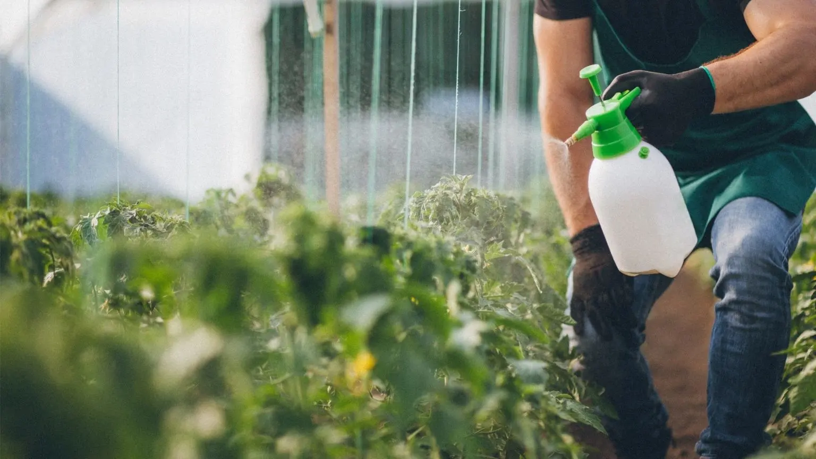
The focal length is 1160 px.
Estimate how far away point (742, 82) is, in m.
1.628
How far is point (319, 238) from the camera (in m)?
1.162
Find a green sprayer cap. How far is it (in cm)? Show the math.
Position in the image: (607, 120)
Edge pixels: (597, 65), (613, 156)
Apparent span = √((613 - 597)² + (156 - 65)²) = 92 px
True span ≈ 12.5 cm
Distance = focal length × true span / apparent span = 1160 × 12.5 / 92 = 157.6 cm
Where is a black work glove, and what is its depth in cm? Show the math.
Position in the image: (599, 287)
Edge pixels: (585, 229), (611, 338)
Apparent span = √((611 - 585)² + (338 - 229)²) = 112 px
True span ≈ 17.4 cm
Distance = focal length × true span / apparent span = 1160 × 17.4 / 112 = 180.2 cm
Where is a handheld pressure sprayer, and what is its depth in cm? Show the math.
Position in the image: (633, 188)
Edge pixels: (587, 66), (666, 275)
Apparent span = √((666 - 587)² + (275 - 66)²) = 223 px
True span ≈ 30.4 cm
Distance = focal length × true span / apparent span = 1160 × 30.4 / 223 = 158.1 cm
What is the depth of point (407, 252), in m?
1.303
